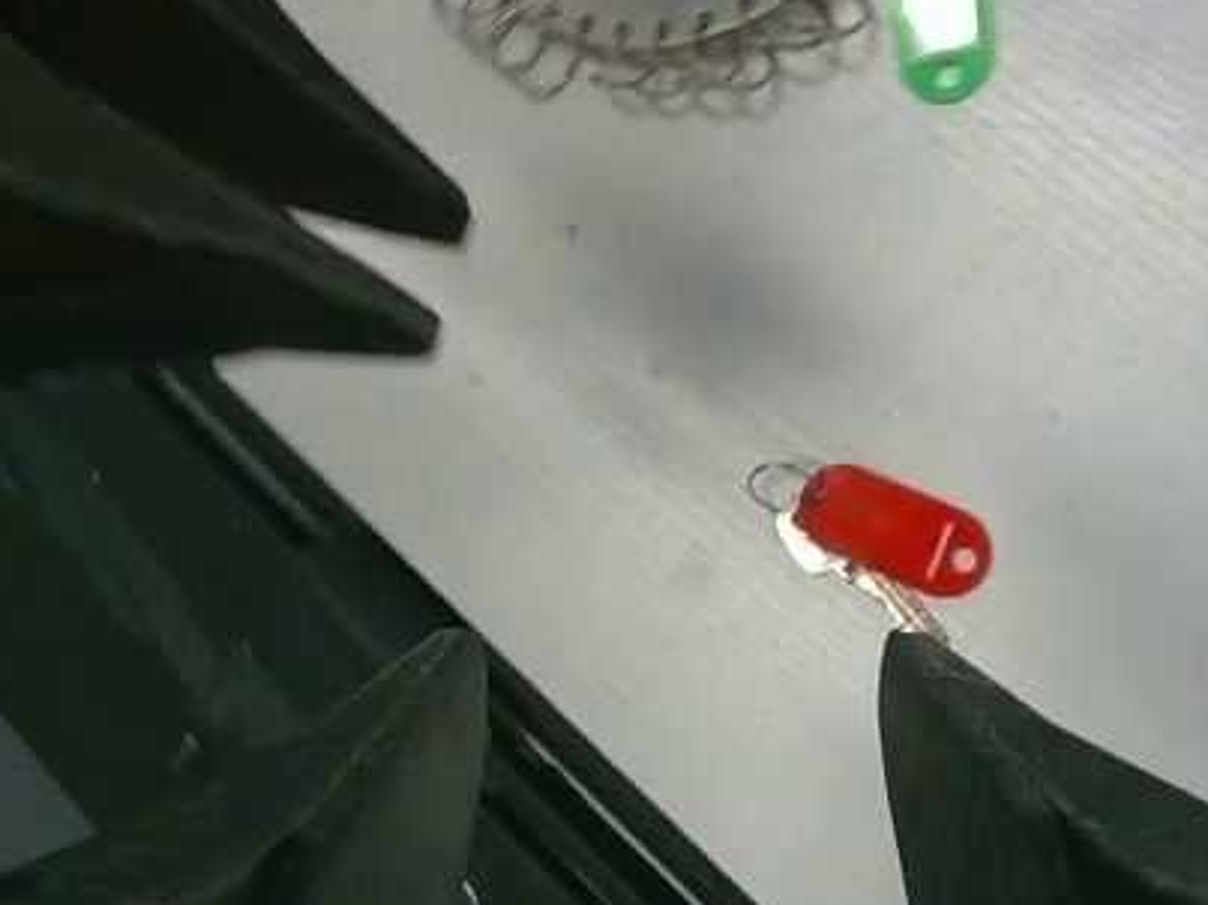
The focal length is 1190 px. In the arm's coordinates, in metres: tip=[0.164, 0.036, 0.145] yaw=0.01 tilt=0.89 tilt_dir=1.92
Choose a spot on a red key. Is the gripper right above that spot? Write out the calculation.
Red key: pixel (870, 519)
Spot straight below the gripper: (918, 563)
Gap right in the picture ~ -0.011 m
Gap up in the picture ~ 0.010 m
Picture right, in the arm's axes = (cos(yaw), sin(yaw)) = (cos(0.01), sin(0.01)) = (1.000, 0.010)
Picture up, in the arm's axes = (-sin(yaw), cos(yaw)) = (-0.010, 1.000)
Move = gap right * picture right + gap up * picture up = -0.011 * (1.000, 0.010) + 0.010 * (-0.010, 1.000) = (-0.011, 0.010) m
Target = tip + move = (0.164, 0.036) + (-0.011, 0.010) = (0.153, 0.046) m
Length of the move = sqrt((-0.011)**2 + 0.010**2) = 0.015 m
Lined up (within 0.02 m)? 0.015 < 0.02, so yes
